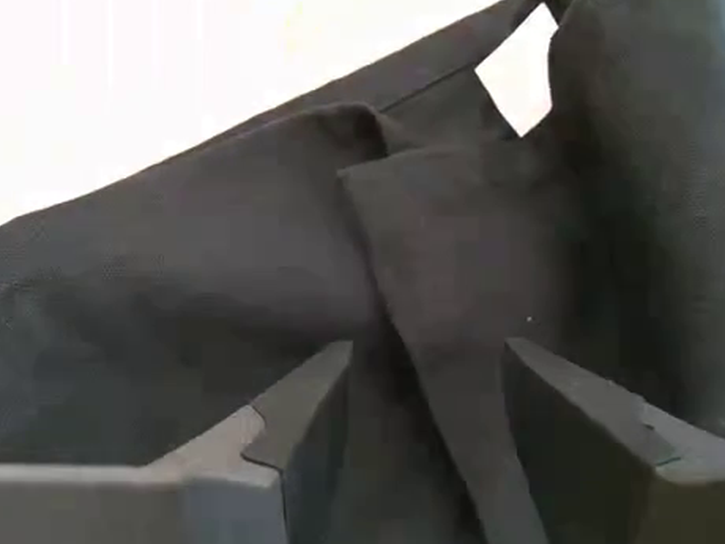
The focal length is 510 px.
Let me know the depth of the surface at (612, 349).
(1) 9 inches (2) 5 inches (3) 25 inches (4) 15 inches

2

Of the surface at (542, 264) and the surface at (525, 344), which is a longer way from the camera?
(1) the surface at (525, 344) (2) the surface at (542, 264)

2

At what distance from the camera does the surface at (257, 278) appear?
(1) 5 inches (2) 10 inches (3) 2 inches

1

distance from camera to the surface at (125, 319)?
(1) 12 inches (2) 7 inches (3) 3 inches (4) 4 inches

4

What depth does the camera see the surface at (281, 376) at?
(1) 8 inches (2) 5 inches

2

